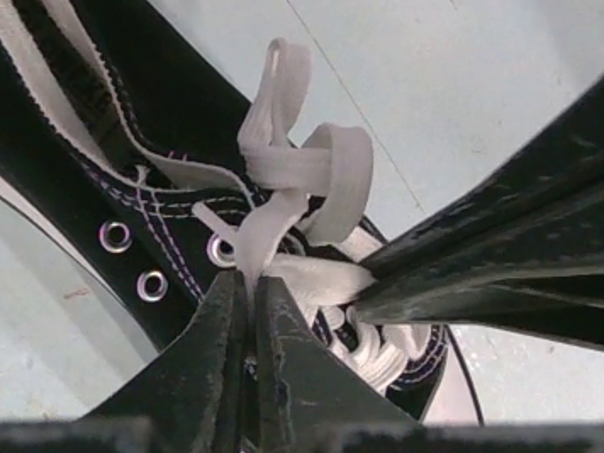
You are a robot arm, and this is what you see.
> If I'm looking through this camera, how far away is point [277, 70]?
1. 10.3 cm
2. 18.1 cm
2
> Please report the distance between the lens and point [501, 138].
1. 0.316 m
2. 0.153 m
1
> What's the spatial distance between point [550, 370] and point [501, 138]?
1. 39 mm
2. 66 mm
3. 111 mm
3
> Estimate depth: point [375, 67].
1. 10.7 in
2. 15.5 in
1
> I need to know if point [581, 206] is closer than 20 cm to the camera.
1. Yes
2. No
1
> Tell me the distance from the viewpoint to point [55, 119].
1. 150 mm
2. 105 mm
1
